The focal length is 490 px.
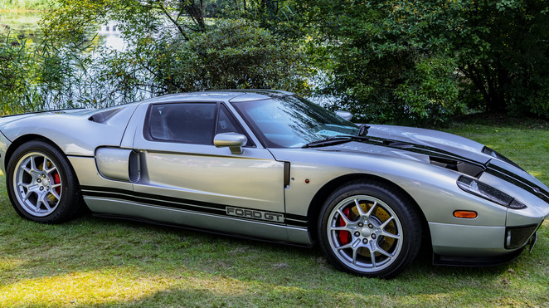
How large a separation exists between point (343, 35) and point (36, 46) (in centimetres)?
630

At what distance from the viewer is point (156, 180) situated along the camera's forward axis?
13.6 ft

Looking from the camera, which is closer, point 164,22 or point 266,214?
point 266,214

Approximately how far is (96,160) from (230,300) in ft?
6.49

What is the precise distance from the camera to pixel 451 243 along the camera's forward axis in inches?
126

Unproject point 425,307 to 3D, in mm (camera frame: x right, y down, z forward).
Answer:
(919, 933, 2989)

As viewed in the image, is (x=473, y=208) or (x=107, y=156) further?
(x=107, y=156)

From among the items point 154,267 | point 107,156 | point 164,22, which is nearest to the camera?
point 154,267

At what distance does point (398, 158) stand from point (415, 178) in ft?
0.77

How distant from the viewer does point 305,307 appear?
301 centimetres

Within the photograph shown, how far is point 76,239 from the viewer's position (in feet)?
13.9

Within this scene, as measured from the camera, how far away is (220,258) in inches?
150

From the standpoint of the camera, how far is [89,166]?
4.37 meters

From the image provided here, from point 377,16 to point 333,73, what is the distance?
1.49 metres

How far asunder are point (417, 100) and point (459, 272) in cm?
659

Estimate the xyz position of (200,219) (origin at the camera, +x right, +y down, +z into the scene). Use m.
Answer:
(-0.61, 0.54, 4.04)

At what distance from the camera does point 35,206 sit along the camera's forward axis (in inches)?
185

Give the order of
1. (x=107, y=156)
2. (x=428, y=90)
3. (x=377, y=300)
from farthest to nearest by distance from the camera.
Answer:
(x=428, y=90)
(x=107, y=156)
(x=377, y=300)

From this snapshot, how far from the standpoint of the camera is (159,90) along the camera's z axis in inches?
391

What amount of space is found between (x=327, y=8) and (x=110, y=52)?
489 cm

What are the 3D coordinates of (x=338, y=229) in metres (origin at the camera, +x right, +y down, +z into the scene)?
(0.45, 0.53, 3.45)

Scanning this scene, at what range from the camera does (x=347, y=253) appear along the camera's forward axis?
3528mm

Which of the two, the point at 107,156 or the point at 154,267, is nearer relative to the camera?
the point at 154,267
